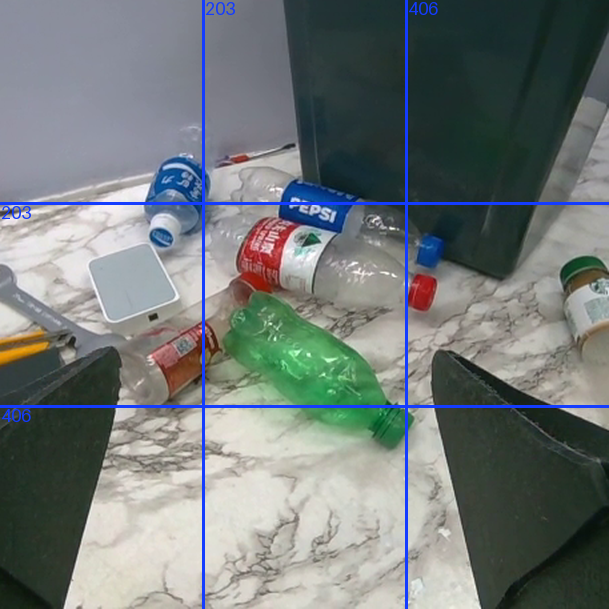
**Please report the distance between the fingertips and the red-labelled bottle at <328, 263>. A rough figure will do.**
33 centimetres

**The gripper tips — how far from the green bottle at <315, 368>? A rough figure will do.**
24 centimetres

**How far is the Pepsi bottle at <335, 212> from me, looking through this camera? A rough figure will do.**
52 centimetres

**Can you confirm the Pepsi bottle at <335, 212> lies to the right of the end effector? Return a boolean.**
True

